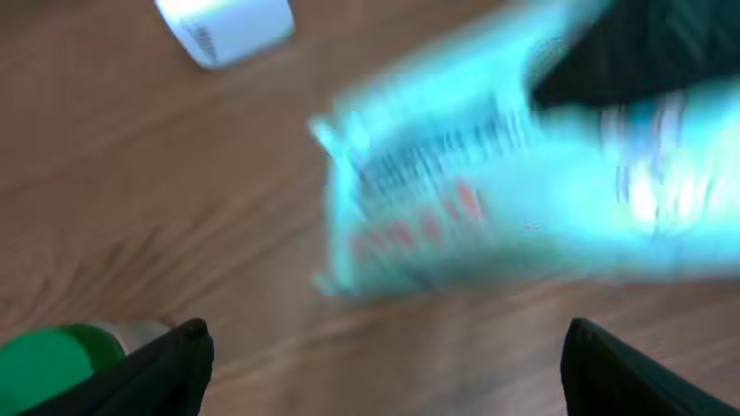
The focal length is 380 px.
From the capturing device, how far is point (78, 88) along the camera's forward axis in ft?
1.08

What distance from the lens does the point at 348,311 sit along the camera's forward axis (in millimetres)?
269

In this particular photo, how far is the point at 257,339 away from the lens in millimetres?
269

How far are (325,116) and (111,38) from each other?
0.715ft

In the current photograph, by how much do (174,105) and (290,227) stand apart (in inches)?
5.95

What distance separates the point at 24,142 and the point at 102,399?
14.85 inches

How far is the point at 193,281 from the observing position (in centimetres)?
28.1

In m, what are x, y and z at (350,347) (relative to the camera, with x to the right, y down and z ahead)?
(-0.015, 0.097, 0.263)

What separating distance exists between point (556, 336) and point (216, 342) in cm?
24.7

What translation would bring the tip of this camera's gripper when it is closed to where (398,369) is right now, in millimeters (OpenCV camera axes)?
(19, 77, 163)

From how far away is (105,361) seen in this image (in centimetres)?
19.7

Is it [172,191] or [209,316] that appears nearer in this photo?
[209,316]

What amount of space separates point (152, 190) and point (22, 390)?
156 millimetres

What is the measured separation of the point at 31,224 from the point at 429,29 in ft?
1.20

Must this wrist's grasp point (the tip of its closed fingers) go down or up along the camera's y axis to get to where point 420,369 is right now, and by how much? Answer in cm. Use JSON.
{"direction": "down", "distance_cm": 7.6}

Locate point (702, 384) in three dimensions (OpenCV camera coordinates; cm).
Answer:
(21.5, 11.4, 24.3)

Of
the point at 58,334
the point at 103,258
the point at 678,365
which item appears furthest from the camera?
the point at 103,258

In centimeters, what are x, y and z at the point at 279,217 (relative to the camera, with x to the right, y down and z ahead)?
(-7.1, 0.7, 28.9)

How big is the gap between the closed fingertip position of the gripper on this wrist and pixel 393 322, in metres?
0.18

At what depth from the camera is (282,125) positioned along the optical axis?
307mm

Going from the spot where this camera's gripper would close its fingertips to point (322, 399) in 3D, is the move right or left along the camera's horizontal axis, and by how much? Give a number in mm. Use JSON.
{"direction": "left", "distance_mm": 33}

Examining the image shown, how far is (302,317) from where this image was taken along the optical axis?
0.27 metres

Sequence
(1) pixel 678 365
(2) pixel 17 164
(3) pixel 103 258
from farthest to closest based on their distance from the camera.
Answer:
(2) pixel 17 164 > (3) pixel 103 258 > (1) pixel 678 365

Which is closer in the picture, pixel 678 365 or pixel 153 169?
pixel 678 365

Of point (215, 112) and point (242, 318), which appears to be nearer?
point (242, 318)

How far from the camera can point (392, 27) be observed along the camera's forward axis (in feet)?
1.06

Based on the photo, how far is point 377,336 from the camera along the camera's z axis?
0.26 metres
